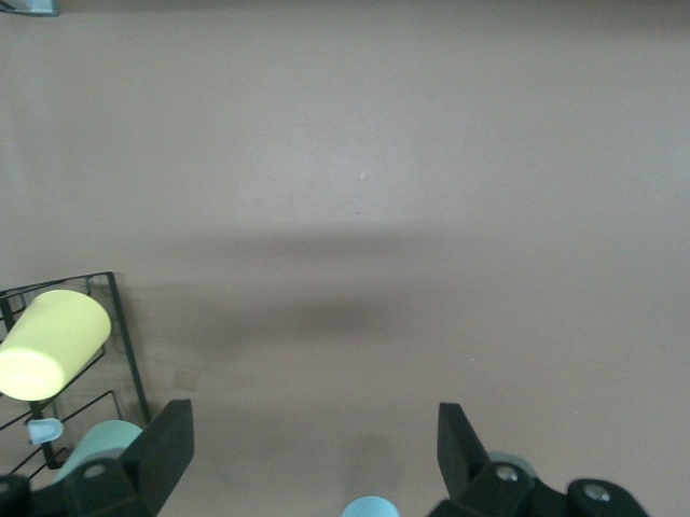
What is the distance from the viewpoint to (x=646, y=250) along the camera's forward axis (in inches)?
19.78

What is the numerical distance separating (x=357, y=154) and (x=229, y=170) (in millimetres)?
148

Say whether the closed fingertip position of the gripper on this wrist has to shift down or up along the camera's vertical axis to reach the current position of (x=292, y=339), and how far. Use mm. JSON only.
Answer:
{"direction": "down", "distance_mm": 37}

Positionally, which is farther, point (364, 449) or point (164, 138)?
point (364, 449)

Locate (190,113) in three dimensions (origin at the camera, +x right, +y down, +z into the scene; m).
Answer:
(-0.177, -0.165, 0.466)

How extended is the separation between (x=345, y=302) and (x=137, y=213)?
0.263 metres

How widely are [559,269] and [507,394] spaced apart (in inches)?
6.64

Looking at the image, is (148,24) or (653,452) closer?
(148,24)

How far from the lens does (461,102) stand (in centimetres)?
47.3

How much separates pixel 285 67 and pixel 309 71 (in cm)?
2.8

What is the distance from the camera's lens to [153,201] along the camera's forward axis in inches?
18.83

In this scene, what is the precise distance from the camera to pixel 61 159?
1.538 feet

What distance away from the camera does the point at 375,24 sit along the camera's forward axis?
0.458 metres

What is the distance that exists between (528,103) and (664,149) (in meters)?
0.173

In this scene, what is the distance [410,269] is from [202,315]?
254 mm

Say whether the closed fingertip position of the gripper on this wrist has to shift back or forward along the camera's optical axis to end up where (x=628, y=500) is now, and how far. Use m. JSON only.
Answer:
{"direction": "back", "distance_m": 0.070}

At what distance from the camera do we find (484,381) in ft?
1.705

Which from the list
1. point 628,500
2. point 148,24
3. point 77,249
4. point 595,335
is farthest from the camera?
point 595,335

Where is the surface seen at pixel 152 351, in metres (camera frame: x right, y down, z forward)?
(-0.236, 0.111, 0.502)

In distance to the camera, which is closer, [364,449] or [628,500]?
[628,500]

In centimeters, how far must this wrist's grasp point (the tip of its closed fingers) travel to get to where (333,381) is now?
36.2

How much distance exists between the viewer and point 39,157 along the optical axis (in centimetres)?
46.8

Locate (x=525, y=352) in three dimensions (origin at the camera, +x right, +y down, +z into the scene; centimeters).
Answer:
(22.1, 11.5, 51.6)

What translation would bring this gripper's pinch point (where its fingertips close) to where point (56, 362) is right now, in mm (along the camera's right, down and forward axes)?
(-237, 27, 188)

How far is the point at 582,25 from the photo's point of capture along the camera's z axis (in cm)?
46.5

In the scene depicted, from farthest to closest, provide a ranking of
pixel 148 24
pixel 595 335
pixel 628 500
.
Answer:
pixel 595 335, pixel 148 24, pixel 628 500

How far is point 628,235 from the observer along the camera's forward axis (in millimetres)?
499
